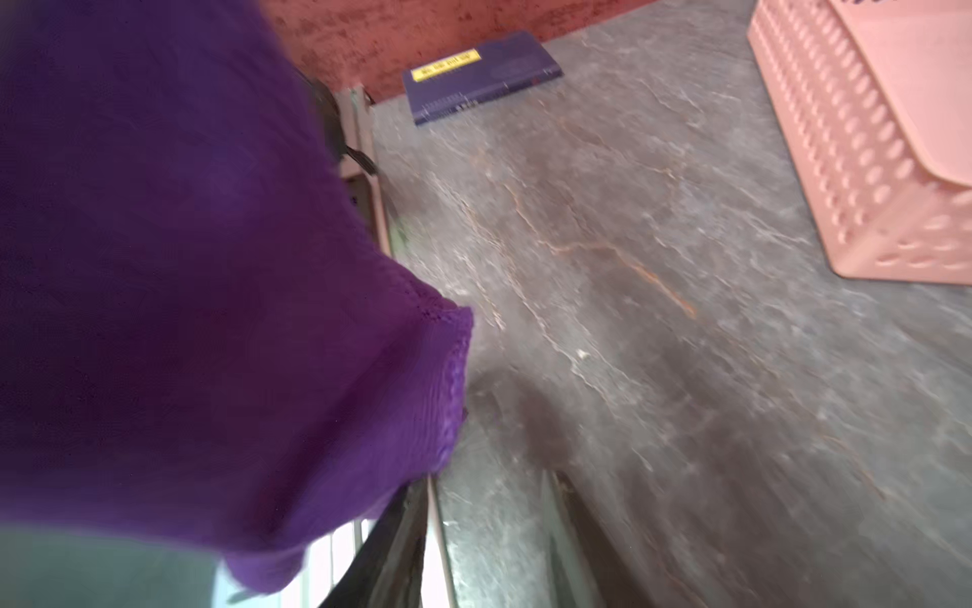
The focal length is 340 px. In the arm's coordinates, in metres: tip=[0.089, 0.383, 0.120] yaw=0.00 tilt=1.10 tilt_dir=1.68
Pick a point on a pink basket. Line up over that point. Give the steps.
Pink basket: pixel (865, 68)
Spot straight below the gripper: (521, 529)
Gap right in the picture: about 0.225 m
Gap up in the picture: about 0.209 m
Picture right, in the arm's axes = (cos(yaw), sin(yaw)) = (cos(0.00), sin(0.00)) = (1.000, 0.000)
Picture up, in the arm's axes = (-sin(yaw), cos(yaw)) = (0.000, 1.000)
Move = gap right * picture right + gap up * picture up = 0.225 * (1.000, 0.000) + 0.209 * (0.000, 1.000) = (0.225, 0.209) m
Target = tip + move = (0.089, 0.383) + (0.225, 0.209) = (0.314, 0.592) m
Distance to move = sqrt(0.225^2 + 0.209^2) = 0.307 m
Lined up already (within 0.02 m)? 0.307 >= 0.02, so no
